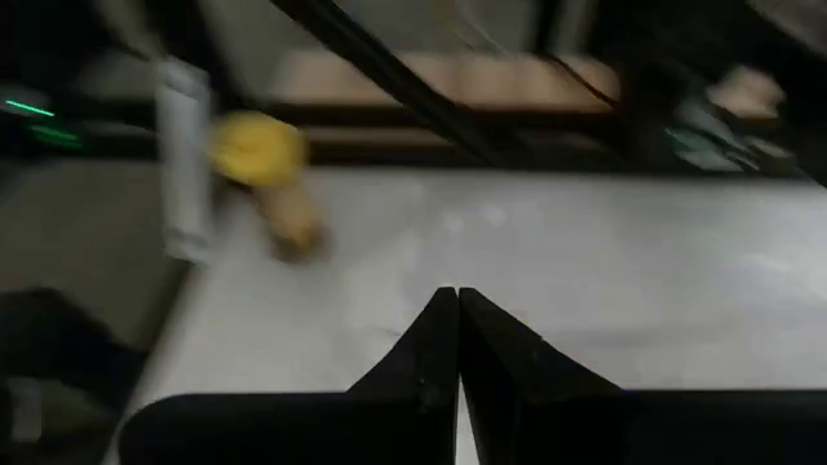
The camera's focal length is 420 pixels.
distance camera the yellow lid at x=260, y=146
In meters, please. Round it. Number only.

0.25

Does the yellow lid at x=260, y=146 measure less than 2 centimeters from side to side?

No

